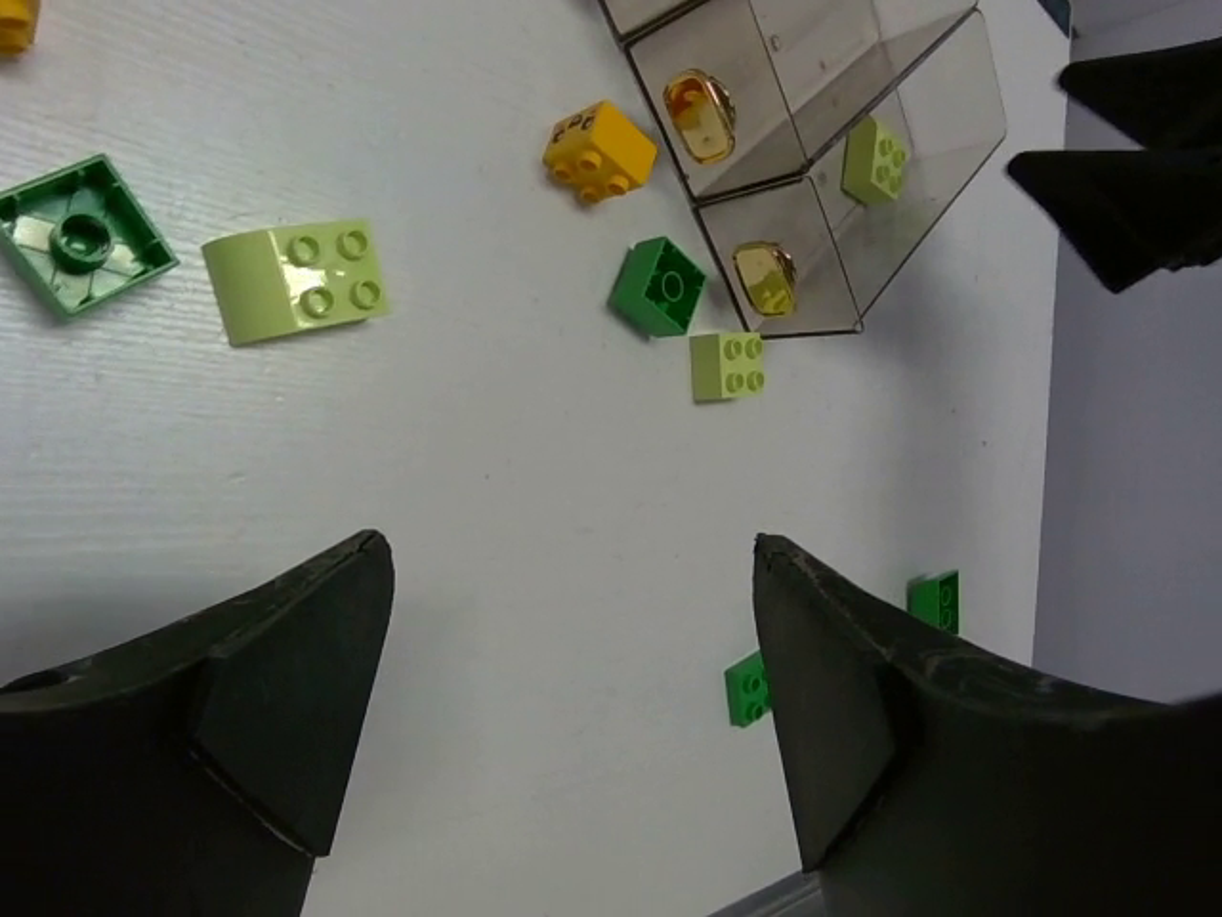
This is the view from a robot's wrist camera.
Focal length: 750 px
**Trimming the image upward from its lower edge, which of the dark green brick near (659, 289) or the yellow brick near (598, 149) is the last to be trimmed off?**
the yellow brick

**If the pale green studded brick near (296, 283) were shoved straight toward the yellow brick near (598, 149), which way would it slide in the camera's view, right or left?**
right

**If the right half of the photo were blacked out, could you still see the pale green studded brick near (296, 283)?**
yes

